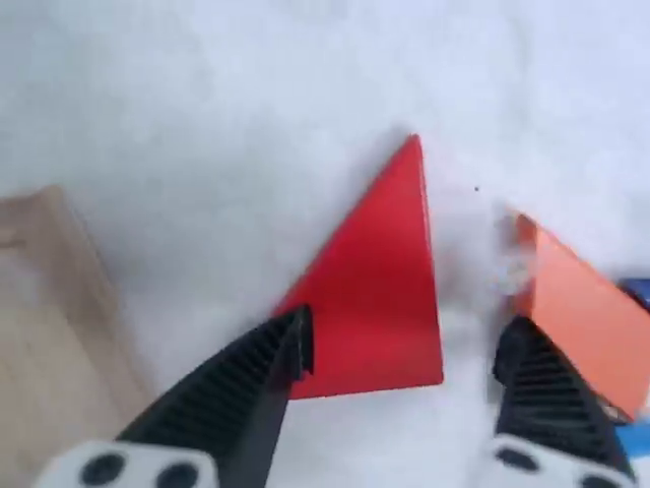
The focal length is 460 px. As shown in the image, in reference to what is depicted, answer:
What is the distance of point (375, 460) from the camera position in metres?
0.15

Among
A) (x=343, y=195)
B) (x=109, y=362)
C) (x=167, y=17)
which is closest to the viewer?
(x=167, y=17)

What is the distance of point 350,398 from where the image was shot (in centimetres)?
14.1

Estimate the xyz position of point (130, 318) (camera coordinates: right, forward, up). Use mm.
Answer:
(-55, 124, -20)

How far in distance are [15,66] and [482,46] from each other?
92 mm

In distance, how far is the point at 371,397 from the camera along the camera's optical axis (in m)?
0.14

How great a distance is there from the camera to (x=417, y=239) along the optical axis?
0.366 feet

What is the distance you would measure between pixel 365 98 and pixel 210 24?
3.3cm

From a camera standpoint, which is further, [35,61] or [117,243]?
[117,243]

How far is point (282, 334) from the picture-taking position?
112mm

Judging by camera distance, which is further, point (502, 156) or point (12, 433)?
point (12, 433)

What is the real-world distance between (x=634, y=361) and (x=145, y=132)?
5.47 inches

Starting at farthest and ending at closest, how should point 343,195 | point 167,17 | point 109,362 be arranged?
point 109,362, point 343,195, point 167,17

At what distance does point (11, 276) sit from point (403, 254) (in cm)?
9.9

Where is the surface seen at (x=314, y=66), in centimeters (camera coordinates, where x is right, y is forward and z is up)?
(-0.4, 9.1, 3.5)

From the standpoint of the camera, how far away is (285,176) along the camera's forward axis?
0.10 meters

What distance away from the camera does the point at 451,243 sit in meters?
0.11

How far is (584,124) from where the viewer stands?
0.10 m

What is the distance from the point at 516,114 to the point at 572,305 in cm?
5.4

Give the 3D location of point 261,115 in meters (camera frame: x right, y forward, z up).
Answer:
(-0.016, 0.097, 0.027)

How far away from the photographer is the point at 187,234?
11.3cm

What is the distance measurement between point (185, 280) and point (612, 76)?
0.353 ft

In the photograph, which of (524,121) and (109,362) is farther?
(109,362)
